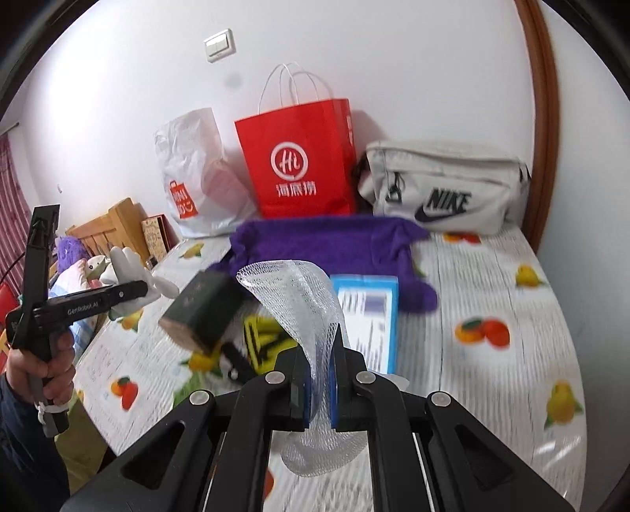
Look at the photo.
Question: If I'm looking through this camera, how far away is the glove at (126, 264)?
Answer: The glove at (126, 264) appears at a camera distance of 19.8 centimetres.

Question: quick q: the surface at (434, 257) under 30 centimetres from the cam? (yes/no)
Answer: No.

Question: The surface at (430, 246) closer than 24 centimetres to the lens? (yes/no)
Answer: No.

Question: How far is the surface at (197, 347) from me, looking through this camera?
Answer: From the lens, the surface at (197, 347) is about 29.7 centimetres away.

Question: Compute the depth of the surface at (518, 272) in camera coordinates.
Answer: The range from the camera to the surface at (518, 272) is 32.8 centimetres.

Question: Order the surface at (322, 137) and the surface at (182, 357) by distance to the camera: which is closest?
Answer: Comparing how far the surface at (322, 137) and the surface at (182, 357) are from the camera, the nearer is the surface at (182, 357).

